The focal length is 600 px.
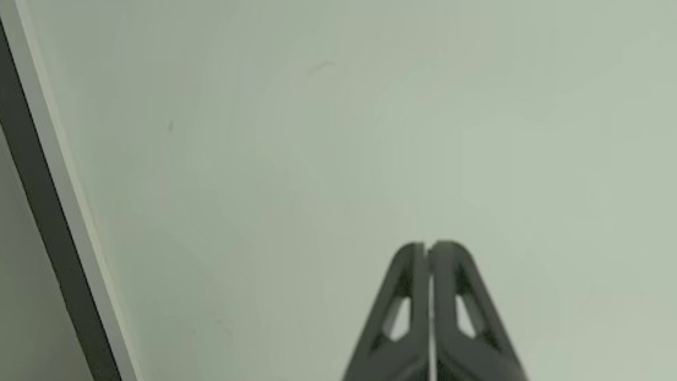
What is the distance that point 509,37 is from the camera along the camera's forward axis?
59.6 cm

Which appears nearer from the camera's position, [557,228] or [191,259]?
[557,228]

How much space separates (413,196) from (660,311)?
0.360 meters

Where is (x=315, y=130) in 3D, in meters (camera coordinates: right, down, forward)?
(-0.024, -0.066, 0.678)

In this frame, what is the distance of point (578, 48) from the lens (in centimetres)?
58.8

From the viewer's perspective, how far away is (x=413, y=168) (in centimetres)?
68.1

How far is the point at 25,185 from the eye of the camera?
76.9cm

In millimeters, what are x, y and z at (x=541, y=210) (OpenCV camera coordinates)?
(240, 23, 679)

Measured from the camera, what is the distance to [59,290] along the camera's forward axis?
0.840 meters

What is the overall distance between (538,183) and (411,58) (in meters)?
0.204

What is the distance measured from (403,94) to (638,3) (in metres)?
0.253

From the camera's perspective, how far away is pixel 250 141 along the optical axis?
27.41 inches

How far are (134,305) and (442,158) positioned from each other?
47.1 cm

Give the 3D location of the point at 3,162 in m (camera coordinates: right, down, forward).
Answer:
(-0.388, -0.032, 0.741)

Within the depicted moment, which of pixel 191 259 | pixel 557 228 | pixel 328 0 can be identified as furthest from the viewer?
pixel 191 259

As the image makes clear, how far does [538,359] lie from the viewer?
0.781 metres

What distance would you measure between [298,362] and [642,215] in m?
0.501

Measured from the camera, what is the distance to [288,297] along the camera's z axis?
79.5 centimetres

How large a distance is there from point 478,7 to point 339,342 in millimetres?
476

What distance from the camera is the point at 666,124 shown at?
607 mm

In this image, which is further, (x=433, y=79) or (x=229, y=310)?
(x=229, y=310)

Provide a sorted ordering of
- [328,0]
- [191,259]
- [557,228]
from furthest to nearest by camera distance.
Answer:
1. [191,259]
2. [557,228]
3. [328,0]
